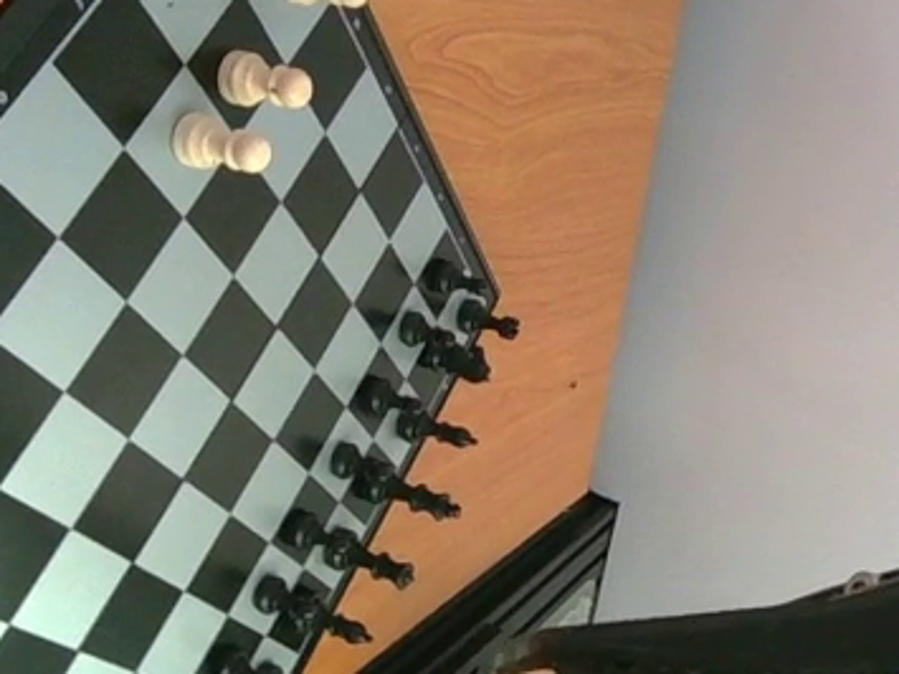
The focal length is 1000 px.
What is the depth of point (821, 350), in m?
0.760
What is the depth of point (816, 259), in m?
0.744
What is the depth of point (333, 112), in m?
0.349
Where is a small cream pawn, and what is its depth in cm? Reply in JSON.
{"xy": [201, 143], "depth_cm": 28.5}
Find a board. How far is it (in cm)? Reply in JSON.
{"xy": [49, 396], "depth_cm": 27.6}
